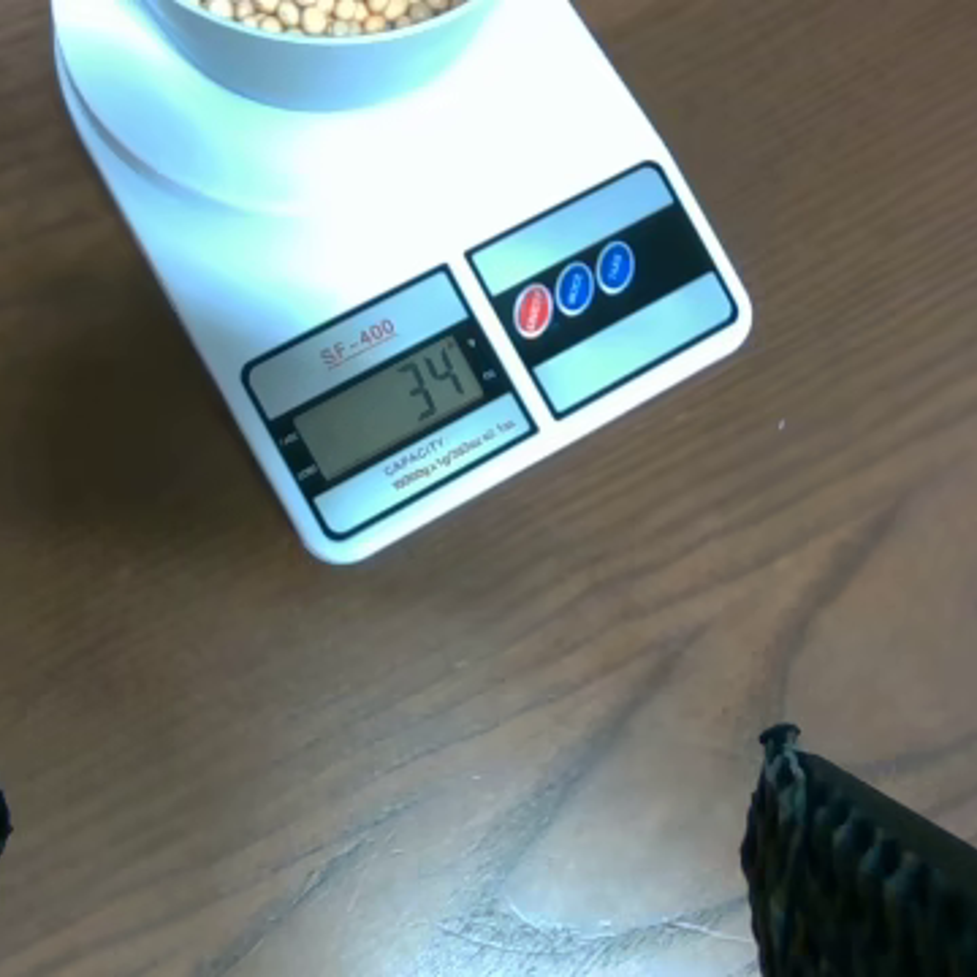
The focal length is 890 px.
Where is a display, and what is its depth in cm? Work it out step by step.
Pixel: (424, 389)
Edges: (307, 449), (465, 365)
Apparent size = √((465 − 307)² + (449 − 365)²) = 179 px
Physical size ≈ 5.1 cm
Depth = focal length × physical size ÷ apparent size = 890 × 5.1 ÷ 179 = 25.4 cm
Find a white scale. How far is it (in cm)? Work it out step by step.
Pixel: (438, 259)
Edges: (173, 300), (606, 62)
Apparent size = √((606 − 173)² + (300 − 62)²) = 494 px
Physical size ≈ 15.0 cm
Depth = focal length × physical size ÷ apparent size = 890 × 15.0 ÷ 494 = 27.0 cm
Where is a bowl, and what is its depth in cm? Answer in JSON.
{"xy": [305, 71], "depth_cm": 20.7}
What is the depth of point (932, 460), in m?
0.28
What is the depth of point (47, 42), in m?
0.28
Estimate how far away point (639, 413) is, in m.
0.27
